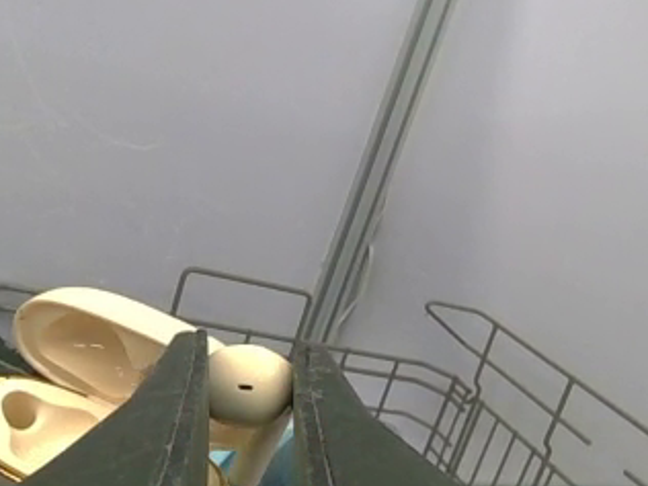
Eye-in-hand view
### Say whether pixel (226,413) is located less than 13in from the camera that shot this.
yes

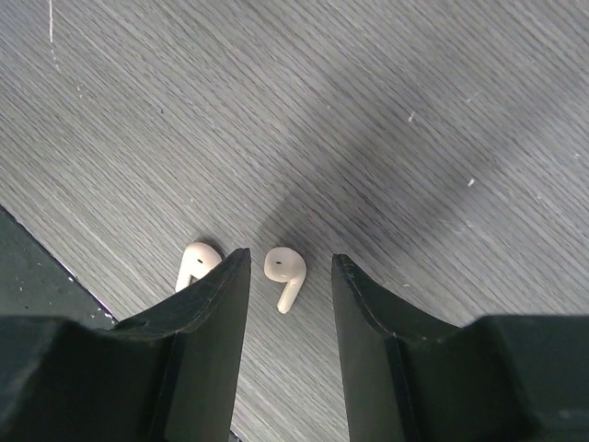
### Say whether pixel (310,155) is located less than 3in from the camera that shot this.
no

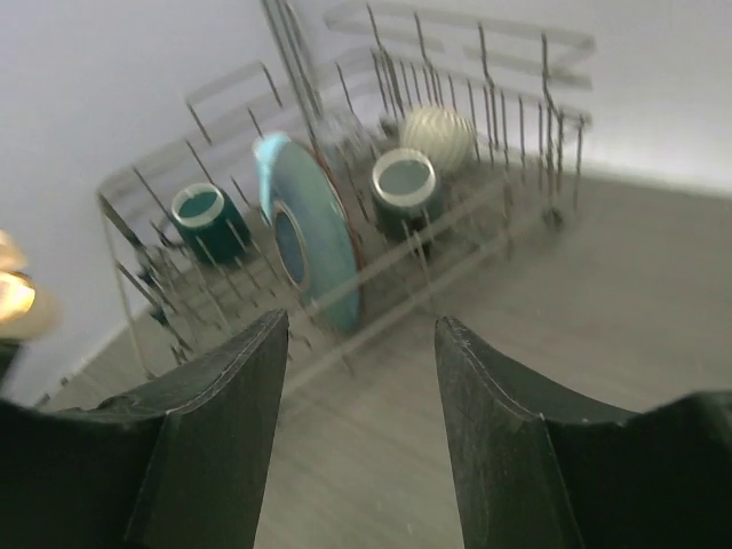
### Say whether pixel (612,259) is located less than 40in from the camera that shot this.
yes

